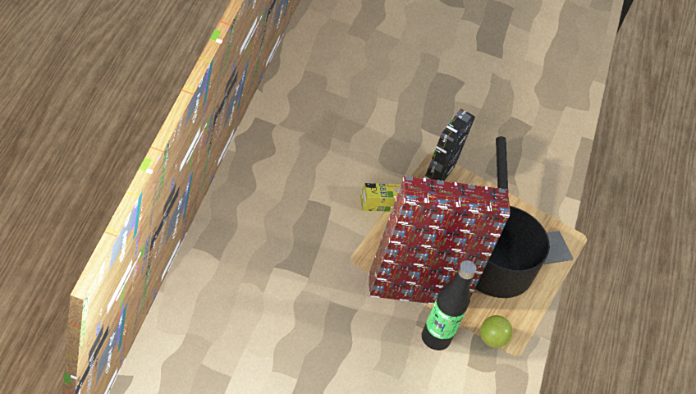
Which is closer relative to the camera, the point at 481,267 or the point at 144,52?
the point at 481,267

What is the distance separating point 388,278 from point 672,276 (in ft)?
5.879

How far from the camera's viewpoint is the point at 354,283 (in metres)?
2.620

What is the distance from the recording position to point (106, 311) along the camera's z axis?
2.038 m

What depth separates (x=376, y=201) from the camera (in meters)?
2.726

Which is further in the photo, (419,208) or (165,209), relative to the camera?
(419,208)

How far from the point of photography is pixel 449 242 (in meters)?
2.476

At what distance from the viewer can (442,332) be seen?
251.1cm

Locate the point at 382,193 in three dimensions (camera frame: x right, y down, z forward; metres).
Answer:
(0.070, -0.008, 2.727)

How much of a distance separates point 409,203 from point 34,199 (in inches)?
67.50

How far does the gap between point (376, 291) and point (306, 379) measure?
246 mm

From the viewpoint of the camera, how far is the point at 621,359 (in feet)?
12.604

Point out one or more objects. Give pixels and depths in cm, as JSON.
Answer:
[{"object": "bottle", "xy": [449, 309], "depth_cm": 245.7}]

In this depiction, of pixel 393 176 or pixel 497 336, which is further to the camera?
pixel 393 176

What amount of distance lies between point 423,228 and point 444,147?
13.13 inches

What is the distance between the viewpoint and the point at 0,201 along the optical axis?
374.6 cm

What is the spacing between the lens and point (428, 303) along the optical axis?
8.610 ft

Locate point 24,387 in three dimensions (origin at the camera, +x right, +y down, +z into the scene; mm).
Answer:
(-830, 487, 3386)
